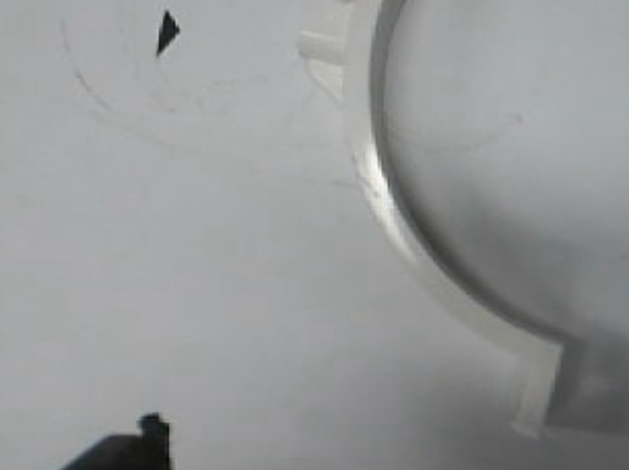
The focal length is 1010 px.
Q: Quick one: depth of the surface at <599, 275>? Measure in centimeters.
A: It's roughly 22.7 centimeters from the lens.
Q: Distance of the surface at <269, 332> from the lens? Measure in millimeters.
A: The camera is 243 millimeters from the surface at <269, 332>.
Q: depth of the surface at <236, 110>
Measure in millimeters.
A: 248 millimeters from the camera.
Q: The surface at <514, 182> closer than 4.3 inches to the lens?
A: No.
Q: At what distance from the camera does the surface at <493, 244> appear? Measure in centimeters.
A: 23.3 centimeters from the camera.
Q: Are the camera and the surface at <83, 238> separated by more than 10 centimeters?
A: Yes.
